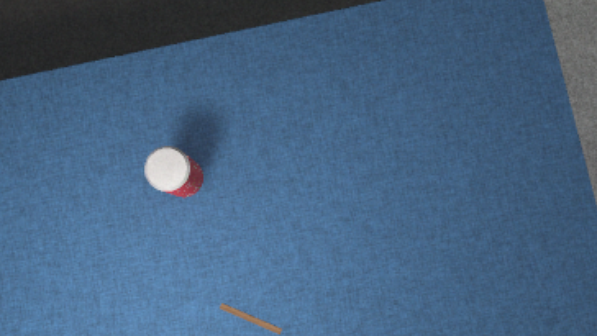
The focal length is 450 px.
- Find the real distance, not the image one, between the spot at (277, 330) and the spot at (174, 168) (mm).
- 317mm.
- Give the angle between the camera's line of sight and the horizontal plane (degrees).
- 82°.
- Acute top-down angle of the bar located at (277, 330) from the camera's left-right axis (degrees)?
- 23°.
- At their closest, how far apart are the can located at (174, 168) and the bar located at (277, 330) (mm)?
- 187mm.
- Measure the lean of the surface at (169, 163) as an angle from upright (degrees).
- 90°.
